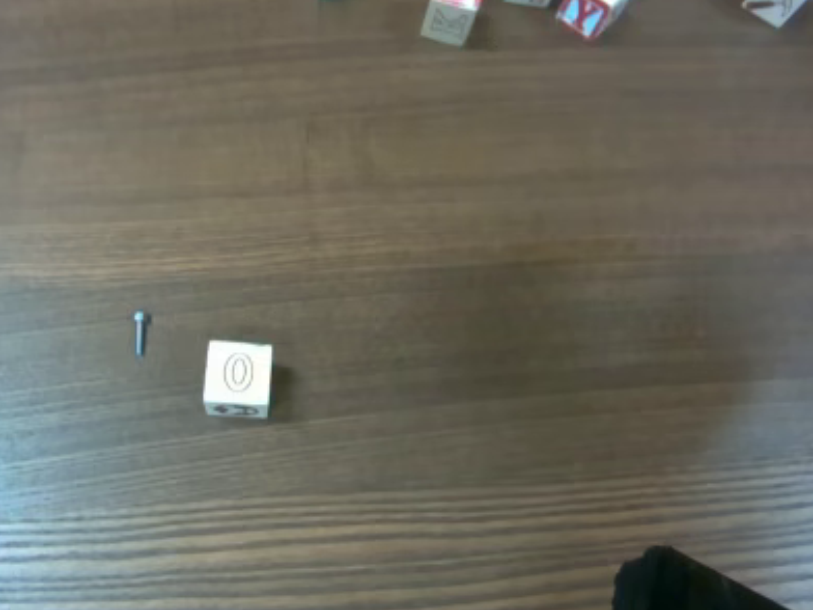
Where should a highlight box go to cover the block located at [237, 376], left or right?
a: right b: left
b
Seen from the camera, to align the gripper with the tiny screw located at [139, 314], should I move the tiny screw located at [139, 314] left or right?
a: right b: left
a
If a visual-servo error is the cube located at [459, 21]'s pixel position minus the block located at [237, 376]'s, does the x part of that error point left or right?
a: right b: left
a
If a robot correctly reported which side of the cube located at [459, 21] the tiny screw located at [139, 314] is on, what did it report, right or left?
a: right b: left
b
